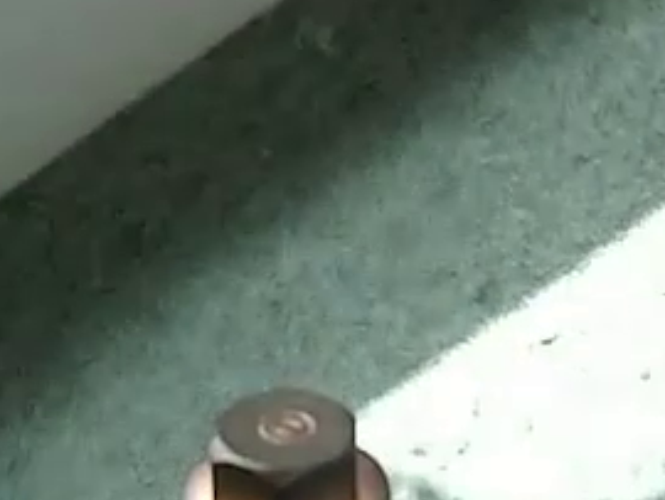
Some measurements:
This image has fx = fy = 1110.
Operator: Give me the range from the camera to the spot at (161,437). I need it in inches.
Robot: 16.3 in
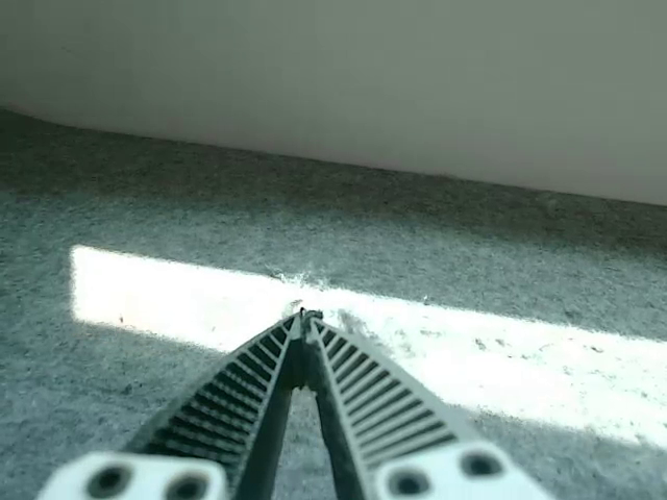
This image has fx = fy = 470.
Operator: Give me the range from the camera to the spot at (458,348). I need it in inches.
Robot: 11.1 in
